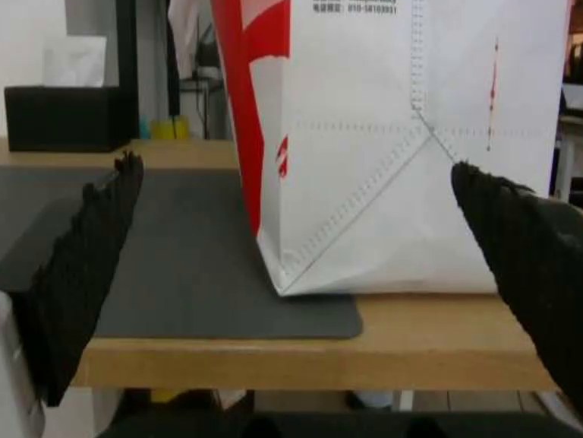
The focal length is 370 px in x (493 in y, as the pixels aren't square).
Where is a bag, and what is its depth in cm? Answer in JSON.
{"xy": [393, 87], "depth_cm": 25.3}
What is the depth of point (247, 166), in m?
0.298
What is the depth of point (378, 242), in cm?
26.6
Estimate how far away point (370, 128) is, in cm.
25.6
